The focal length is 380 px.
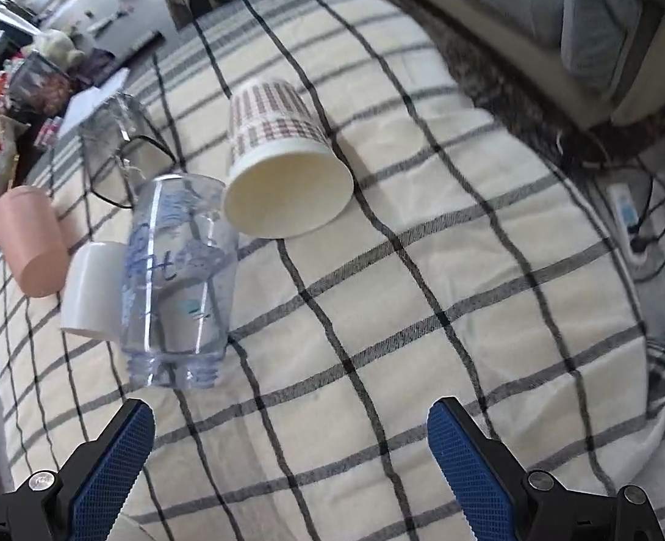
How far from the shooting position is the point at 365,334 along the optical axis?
20.9 cm

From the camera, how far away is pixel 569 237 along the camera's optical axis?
0.19 m

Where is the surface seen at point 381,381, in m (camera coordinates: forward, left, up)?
(0.200, -0.028, -0.060)

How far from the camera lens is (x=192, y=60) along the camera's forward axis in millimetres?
327

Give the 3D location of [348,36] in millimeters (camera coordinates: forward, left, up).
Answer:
(276, -19, 200)

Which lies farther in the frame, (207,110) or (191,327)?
(207,110)

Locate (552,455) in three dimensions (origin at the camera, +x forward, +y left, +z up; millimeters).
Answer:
(160, -123, -96)

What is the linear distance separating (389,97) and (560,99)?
19.66 inches

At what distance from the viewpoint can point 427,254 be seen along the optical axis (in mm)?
211

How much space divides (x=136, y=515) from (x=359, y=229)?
264 millimetres

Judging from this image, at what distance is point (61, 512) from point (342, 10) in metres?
0.38

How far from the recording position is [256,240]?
0.25 m

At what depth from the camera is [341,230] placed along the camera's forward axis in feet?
0.76

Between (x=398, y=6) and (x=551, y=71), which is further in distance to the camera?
(x=398, y=6)

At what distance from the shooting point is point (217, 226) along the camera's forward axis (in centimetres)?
20.2

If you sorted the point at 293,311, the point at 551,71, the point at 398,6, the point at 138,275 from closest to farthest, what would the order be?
the point at 138,275, the point at 293,311, the point at 551,71, the point at 398,6

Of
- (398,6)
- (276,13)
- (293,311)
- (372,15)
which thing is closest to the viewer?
(293,311)

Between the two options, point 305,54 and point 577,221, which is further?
point 305,54

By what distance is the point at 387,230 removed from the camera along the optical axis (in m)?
0.22

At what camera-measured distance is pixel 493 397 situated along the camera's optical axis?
0.18 m

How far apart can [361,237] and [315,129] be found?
6.9 cm

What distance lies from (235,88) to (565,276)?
290 mm

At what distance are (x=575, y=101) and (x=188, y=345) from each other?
66.4cm
